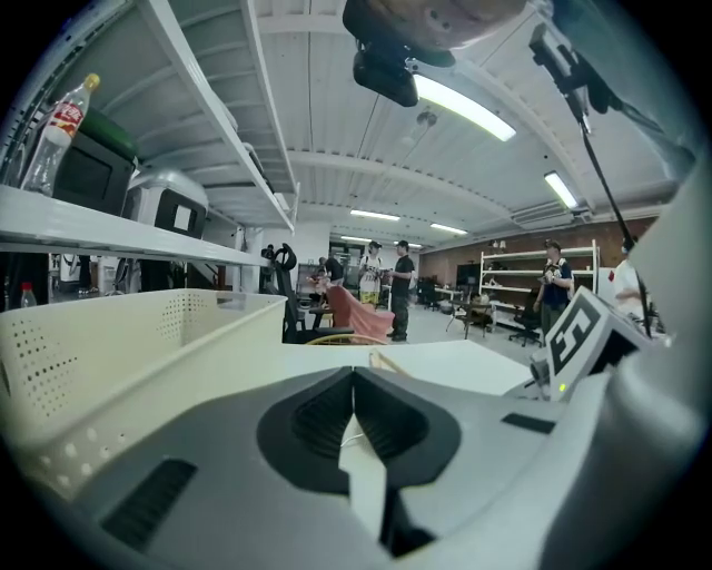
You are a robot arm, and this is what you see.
Camera-to-surface at <229, 241> range? Answer in a sentence.
=> The distance from the camera to the surface at <229, 241> is 3.60 m.
Can you tell if the surface at <486, 226> is more than 2.5 m away from the camera? Write 1 for yes and 0 for no.
=> 1
i need the depth for the surface at <386, 167>
Answer in a sentence.
=> The camera is separated from the surface at <386, 167> by 2.41 m.
